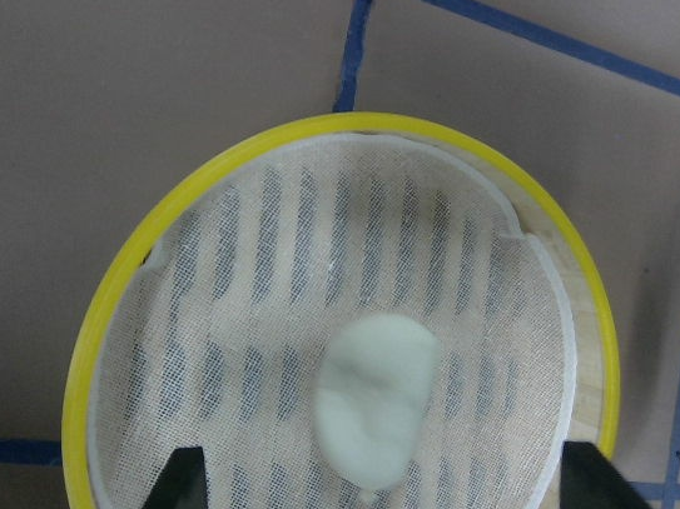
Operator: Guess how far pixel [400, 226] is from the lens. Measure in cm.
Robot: Roughly 26.0 cm.
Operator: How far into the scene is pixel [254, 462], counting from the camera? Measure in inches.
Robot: It's roughly 9.6 in from the lens.
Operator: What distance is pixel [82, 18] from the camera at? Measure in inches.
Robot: I'd estimate 9.4 in.
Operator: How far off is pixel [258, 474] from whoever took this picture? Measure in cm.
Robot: I'd estimate 24.5 cm.
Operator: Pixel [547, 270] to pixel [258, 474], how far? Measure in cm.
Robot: Best guess: 15.7 cm.
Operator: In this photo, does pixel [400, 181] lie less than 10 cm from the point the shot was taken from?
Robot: no
